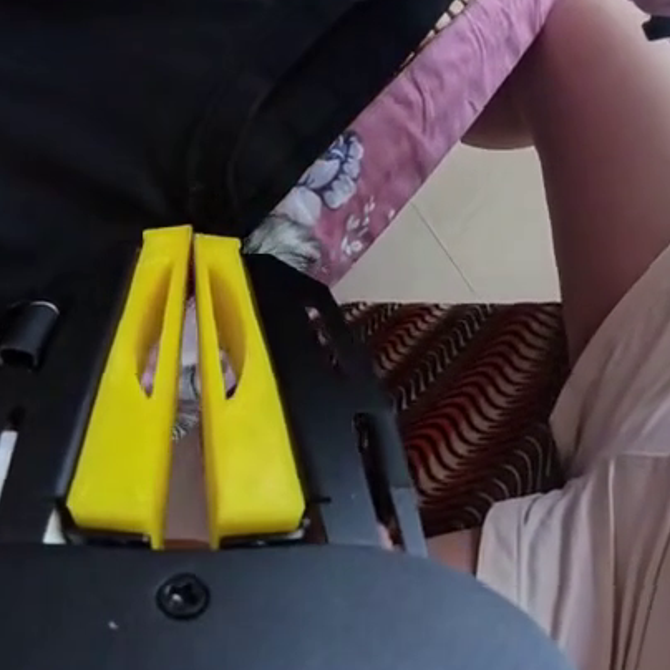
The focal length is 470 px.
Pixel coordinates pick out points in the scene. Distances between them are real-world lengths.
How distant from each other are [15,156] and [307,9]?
0.19 meters

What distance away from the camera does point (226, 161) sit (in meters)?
0.22

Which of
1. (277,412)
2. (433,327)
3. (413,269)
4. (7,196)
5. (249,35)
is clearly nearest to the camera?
(277,412)

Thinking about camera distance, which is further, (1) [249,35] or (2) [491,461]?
(2) [491,461]

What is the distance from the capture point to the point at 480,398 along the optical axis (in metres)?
0.48

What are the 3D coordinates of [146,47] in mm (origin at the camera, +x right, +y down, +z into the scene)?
(-91, -146, 192)

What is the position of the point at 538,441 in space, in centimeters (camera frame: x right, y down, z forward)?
(18.5, 10.1, 41.5)

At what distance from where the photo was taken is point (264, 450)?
0.07 meters

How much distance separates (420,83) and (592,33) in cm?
25.1

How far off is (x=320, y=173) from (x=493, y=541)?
0.27 m

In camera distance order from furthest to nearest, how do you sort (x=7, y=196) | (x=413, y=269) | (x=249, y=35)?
(x=413, y=269)
(x=249, y=35)
(x=7, y=196)

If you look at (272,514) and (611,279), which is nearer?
(272,514)

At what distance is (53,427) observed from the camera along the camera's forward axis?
0.07m

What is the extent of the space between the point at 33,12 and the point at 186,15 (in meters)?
0.08

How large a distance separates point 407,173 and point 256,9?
6.21 inches

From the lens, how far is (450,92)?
32.6cm

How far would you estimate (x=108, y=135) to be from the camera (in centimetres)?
18.9

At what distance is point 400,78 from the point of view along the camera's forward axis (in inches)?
11.35

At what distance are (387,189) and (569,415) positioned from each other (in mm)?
255

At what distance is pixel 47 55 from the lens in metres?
0.17

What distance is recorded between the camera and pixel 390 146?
299mm

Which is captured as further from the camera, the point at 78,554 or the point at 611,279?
the point at 611,279

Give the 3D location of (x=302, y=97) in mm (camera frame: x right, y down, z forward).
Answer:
(-14, -133, 242)
